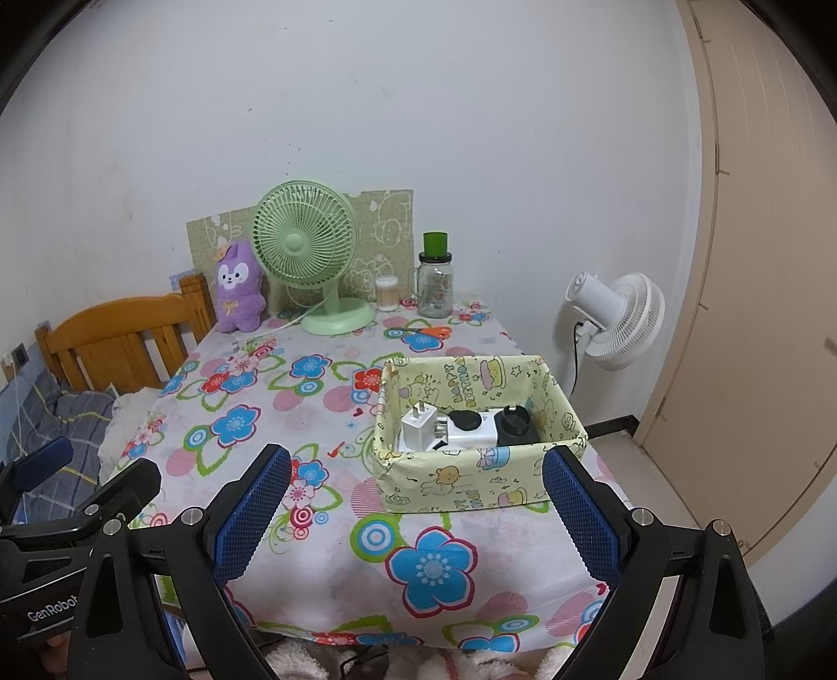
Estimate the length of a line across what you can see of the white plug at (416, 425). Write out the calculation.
Real size ≈ 3.9 cm
Edges: (402, 425), (435, 427)
Size in the image = √((435 − 402)² + (427 − 425)²) = 33 px
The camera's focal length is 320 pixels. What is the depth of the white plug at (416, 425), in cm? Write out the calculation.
Depth = focal length × real size / size in the image = 320 × 3.9 / 33 = 37.8 cm
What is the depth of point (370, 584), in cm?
23.9
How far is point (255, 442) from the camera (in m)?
0.396
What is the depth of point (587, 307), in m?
0.734
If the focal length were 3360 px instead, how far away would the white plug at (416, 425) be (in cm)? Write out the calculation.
Depth = focal length × real size / size in the image = 3360 × 3.9 / 33 = 397.1 cm
